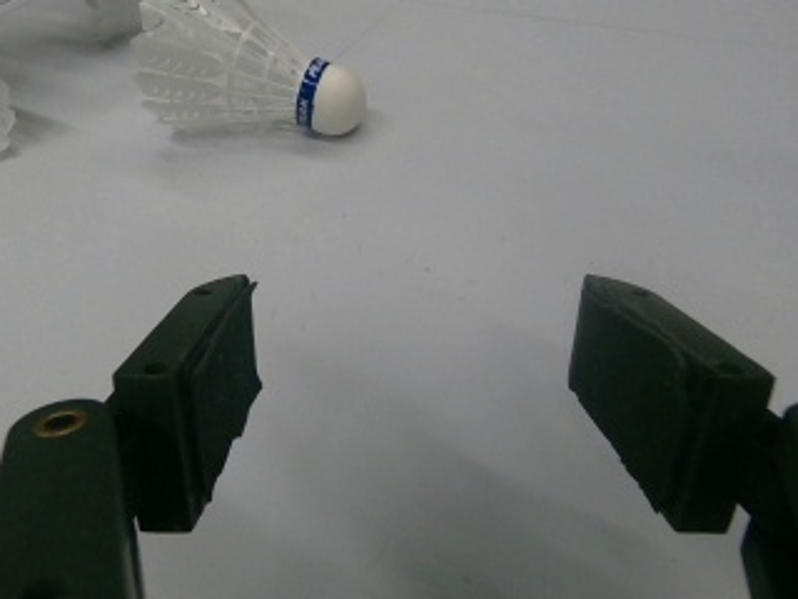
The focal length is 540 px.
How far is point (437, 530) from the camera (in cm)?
11.7
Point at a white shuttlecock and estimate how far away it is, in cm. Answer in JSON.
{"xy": [223, 76], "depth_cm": 19.4}
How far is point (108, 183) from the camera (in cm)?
21.1
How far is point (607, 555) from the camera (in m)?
0.11
